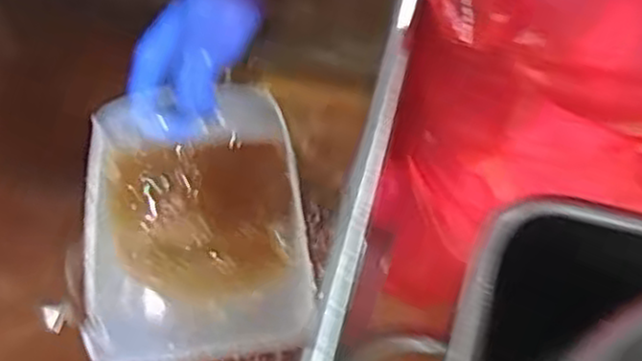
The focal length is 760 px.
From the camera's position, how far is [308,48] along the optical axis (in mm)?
1039

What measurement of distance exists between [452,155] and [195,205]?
0.29 meters

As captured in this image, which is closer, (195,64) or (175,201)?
(195,64)

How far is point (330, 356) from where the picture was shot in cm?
50.9

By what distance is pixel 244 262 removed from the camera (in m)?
0.57

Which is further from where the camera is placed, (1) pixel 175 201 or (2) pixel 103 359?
(1) pixel 175 201

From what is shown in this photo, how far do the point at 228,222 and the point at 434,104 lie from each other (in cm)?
23.6

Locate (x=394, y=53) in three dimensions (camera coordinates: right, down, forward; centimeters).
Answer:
(5.6, -9.8, 58.2)

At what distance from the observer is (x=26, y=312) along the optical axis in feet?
3.35

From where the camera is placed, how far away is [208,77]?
525mm

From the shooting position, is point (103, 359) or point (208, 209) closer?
point (103, 359)

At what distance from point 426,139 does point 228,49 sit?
0.939ft

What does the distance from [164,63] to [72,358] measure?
2.051 feet

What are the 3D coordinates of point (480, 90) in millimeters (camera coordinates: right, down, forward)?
(141, -79, 668)

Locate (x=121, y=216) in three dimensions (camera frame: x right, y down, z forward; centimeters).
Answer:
(-15.2, 2.8, 57.1)

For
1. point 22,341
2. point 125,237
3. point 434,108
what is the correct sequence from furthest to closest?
point 22,341 > point 434,108 > point 125,237

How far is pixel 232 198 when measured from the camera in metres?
0.59

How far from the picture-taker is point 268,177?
24.12 inches

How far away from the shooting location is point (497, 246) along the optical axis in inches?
21.54

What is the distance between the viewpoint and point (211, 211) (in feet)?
1.92

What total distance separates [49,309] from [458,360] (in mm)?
655

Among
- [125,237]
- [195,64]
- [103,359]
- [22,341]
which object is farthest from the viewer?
[22,341]

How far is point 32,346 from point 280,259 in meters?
0.58
